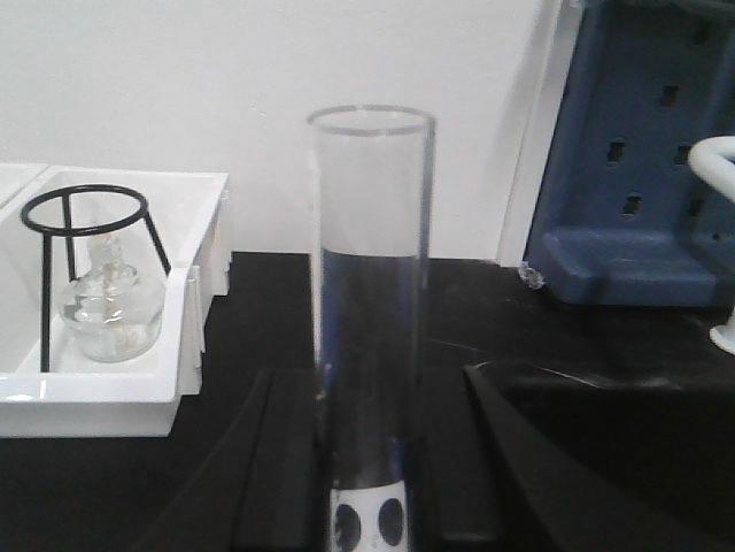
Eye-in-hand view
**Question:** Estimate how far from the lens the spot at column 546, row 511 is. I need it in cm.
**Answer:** 6.7 centimetres.

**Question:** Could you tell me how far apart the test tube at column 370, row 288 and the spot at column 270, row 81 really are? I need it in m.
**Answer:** 0.494 metres.

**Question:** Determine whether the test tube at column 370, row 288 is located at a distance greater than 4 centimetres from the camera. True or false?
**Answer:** True.

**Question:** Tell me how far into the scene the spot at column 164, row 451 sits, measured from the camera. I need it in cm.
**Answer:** 38.1 centimetres.

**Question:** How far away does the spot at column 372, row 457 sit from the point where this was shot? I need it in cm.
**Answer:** 9.4 centimetres.

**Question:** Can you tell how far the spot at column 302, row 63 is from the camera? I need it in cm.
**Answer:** 53.5 centimetres.

